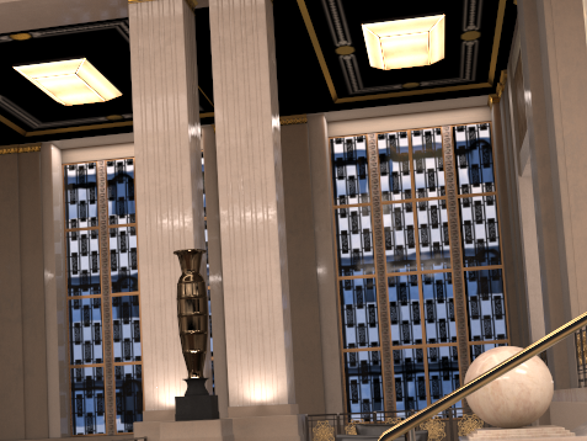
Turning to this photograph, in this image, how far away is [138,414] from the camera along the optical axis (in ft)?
66.6

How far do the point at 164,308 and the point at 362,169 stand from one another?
8232 millimetres

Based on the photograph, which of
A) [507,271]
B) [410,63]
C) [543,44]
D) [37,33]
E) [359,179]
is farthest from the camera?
[359,179]

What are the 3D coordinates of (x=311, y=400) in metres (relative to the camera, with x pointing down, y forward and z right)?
(3.21, 19.25, 0.32)

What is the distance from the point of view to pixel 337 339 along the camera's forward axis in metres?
19.4

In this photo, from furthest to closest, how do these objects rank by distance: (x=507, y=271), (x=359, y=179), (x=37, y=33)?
(x=359, y=179)
(x=507, y=271)
(x=37, y=33)

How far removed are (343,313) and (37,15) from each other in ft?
27.8

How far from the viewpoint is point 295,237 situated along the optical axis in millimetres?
19764

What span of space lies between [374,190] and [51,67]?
22.0 feet

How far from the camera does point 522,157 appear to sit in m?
17.1

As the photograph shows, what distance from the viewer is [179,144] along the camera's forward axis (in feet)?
43.7

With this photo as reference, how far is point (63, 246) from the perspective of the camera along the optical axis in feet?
68.7

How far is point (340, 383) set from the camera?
19.3m

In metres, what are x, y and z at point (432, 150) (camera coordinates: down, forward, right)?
(-1.26, 20.35, 2.54)

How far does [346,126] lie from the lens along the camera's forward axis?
20.6m

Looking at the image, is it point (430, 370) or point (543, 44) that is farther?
point (430, 370)

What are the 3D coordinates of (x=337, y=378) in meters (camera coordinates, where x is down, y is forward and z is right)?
(2.82, 19.33, 0.78)

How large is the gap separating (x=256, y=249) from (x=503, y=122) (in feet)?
24.7

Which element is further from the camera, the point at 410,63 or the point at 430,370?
the point at 430,370

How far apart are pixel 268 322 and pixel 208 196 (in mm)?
7659

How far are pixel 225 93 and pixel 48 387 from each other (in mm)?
8983

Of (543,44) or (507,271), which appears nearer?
(543,44)

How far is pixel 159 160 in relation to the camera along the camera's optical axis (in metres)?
13.3
